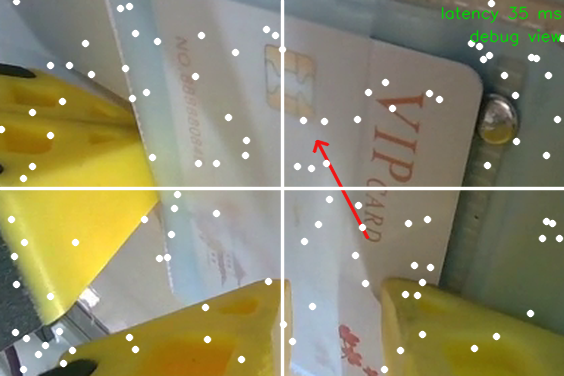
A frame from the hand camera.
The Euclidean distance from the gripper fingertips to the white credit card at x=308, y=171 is 2.6 centimeters.
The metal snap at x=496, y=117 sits 6.6 centimeters from the camera.
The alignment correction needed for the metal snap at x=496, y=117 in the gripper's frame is 1.9 centimeters to the right and 4.3 centimeters up.
